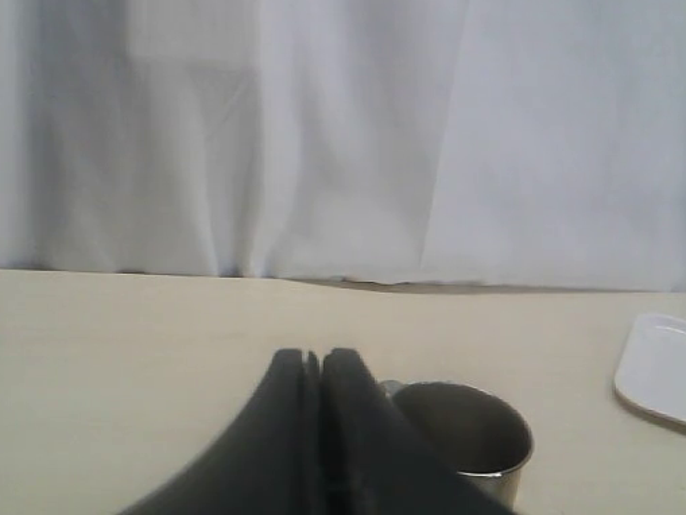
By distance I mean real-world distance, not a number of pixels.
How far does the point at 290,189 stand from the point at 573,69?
0.307 m

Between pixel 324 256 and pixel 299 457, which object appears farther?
pixel 324 256

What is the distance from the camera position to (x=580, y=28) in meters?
0.655

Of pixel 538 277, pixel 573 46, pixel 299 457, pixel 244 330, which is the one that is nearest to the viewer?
pixel 299 457

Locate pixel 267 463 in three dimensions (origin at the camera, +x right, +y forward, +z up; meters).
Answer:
(-0.009, 0.077, -0.024)

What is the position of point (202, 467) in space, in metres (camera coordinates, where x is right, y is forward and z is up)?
(-0.016, 0.075, -0.024)

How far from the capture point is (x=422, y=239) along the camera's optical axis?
0.713 m

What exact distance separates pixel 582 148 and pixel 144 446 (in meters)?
0.518

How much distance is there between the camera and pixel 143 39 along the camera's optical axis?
0.624 m

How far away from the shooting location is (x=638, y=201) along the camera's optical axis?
0.733m

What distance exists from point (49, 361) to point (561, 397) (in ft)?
1.384

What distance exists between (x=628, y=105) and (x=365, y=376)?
0.677 meters

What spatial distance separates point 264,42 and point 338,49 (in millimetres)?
71

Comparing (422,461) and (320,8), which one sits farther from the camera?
(320,8)

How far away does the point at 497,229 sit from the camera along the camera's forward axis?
2.361ft

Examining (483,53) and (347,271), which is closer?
(483,53)

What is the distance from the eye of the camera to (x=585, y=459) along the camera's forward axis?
487mm

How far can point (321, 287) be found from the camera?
28.21 inches

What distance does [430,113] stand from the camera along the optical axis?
663 millimetres

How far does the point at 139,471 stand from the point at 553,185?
1.639 ft

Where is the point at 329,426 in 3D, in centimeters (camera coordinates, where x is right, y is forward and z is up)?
(-0.2, 9.4, -2.4)

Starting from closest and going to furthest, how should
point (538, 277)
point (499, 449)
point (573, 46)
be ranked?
point (499, 449)
point (573, 46)
point (538, 277)

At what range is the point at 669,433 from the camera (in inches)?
20.73
